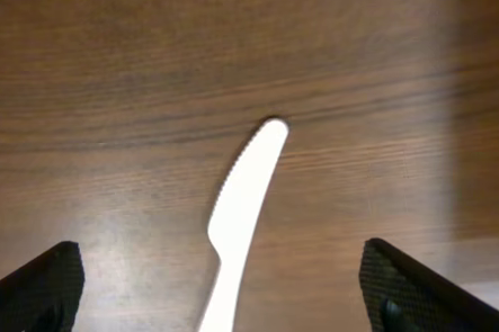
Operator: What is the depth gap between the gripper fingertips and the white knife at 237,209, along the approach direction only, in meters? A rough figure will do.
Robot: 0.08 meters from the fingertips.
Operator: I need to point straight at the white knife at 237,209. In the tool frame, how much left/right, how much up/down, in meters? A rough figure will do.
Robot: It's 0.01 meters to the right and 0.05 meters down.
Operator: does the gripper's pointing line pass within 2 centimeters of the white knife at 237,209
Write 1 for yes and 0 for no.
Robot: 0
